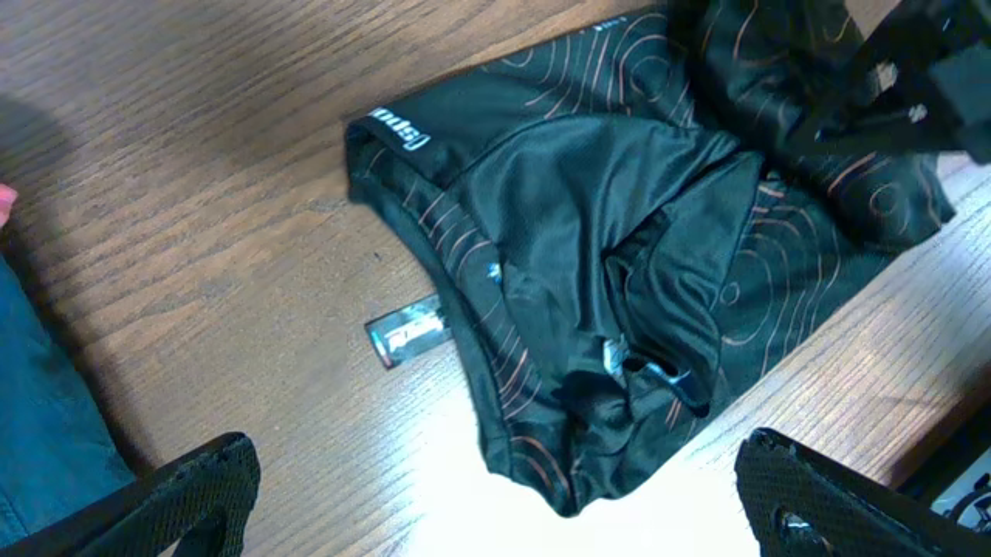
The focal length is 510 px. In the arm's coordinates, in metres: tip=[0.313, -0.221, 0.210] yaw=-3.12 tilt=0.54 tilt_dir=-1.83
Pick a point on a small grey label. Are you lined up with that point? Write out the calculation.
Small grey label: at (406, 334)
Going straight down, the gripper lands at: (437, 354)
Offset right in the picture ≈ -0.019 m
Offset up in the picture ≈ 0.011 m
Picture right, in the arm's axes = (cos(yaw), sin(yaw)) = (cos(-3.12), sin(-3.12)) = (-1.000, -0.022)
Picture up, in the arm's axes = (-sin(yaw), cos(yaw)) = (0.022, -1.000)
Move = offset right × picture right + offset up × picture up = -0.019 × (-1.000, -0.022) + 0.011 × (0.022, -1.000) = (0.019, -0.011) m
Goal = tip + move = (0.313, -0.221) + (0.019, -0.011) = (0.332, -0.232) m
Distance to move = √(0.019² + (-0.011)²) = 0.022 m
Lined up (within 0.02 m)? 0.022 ≥ 0.02, so no
